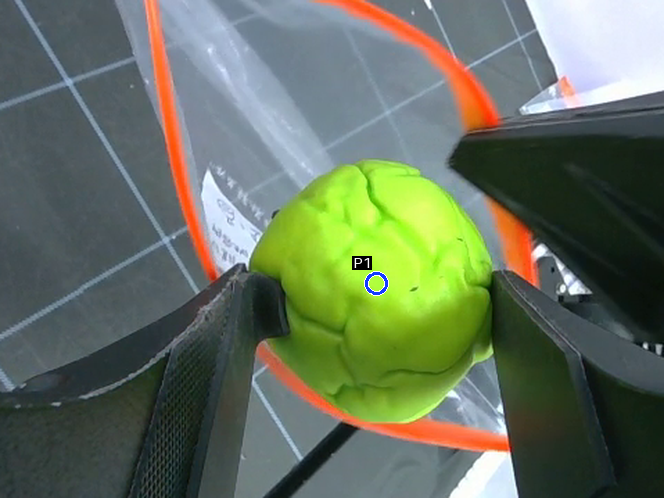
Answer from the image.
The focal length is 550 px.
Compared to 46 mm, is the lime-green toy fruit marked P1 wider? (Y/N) Y
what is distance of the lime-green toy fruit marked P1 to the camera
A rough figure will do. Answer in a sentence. In this image, the depth of the lime-green toy fruit marked P1 is roughly 125 mm.
